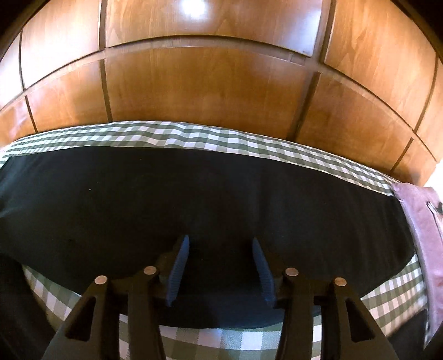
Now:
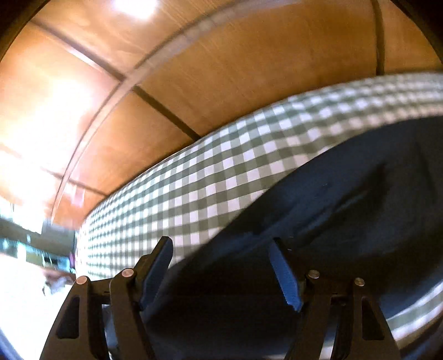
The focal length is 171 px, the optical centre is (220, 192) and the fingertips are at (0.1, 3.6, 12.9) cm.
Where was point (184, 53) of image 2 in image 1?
[139, 54]
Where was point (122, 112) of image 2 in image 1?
[86, 72]
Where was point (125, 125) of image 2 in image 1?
[80, 82]
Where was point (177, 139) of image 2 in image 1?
[101, 116]
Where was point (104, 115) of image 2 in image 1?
[77, 65]
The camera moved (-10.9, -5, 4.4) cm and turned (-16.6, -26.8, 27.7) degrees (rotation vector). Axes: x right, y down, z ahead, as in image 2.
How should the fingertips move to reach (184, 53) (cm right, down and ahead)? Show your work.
Same point in image 1: (139, 54)
Lens distortion: too large to triangulate
Estimated depth ≈ 15.2 cm
Right of the camera ≈ -4.3 cm
Down from the camera ≈ -16.9 cm
From the fingertips = (right, down, depth) - fingertips = (-4.3, -16.9, 15.2) - (0.1, 3.6, 12.9) = (-4.4, -20.5, 2.3) cm
Between the fingers? no
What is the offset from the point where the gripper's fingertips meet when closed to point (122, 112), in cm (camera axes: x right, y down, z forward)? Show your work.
Same point in image 1: (86, 72)
Lens distortion: too large to triangulate
Estimated depth ≈ 21.4 cm
Right of the camera ≈ -15.2 cm
Down from the camera ≈ -12.5 cm
From the fingertips = (right, down, depth) - fingertips = (-15.2, -12.5, 21.4) - (0.1, 3.6, 12.9) = (-15.3, -16.1, 8.5) cm
Between the fingers? no
